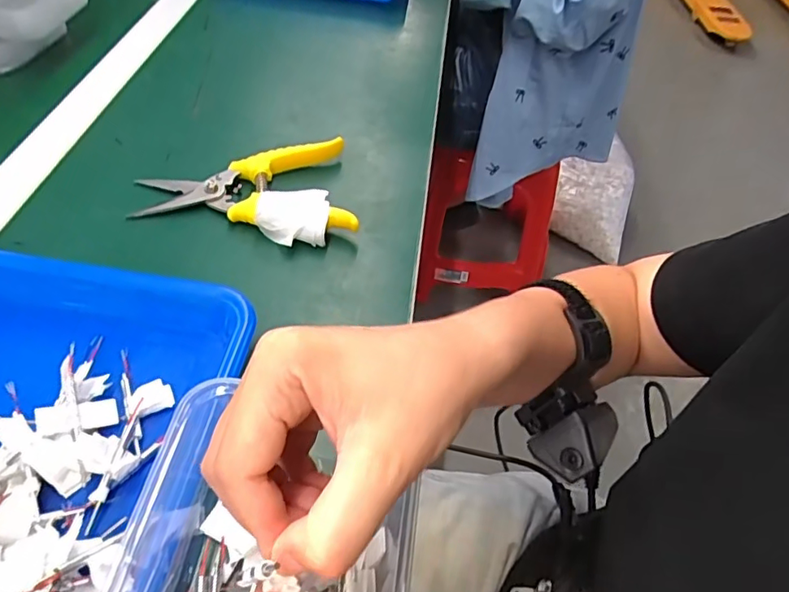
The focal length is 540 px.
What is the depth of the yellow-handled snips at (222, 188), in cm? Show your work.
Edge pixels: (134, 182), (345, 142)
Physical size ≈ 17.0 cm
Size in the image = √((345 - 134)² + (182 - 142)²) = 215 px
Depth = focal length · physical size / size in the image = 540 · 17.0 / 215 = 42.7 cm
